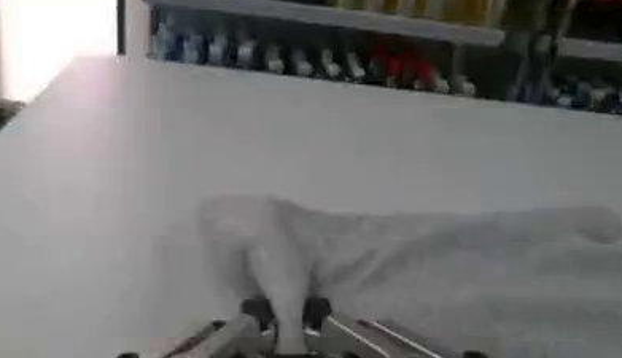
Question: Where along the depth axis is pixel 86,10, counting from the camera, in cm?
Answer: approx. 180.7 centimeters

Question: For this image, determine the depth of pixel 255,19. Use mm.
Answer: approx. 1481 millimeters

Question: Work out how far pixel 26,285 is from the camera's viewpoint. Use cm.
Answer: approx. 23.7 centimeters

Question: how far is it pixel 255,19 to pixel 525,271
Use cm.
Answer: approx. 132.9 centimeters

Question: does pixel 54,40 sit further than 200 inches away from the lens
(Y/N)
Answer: N

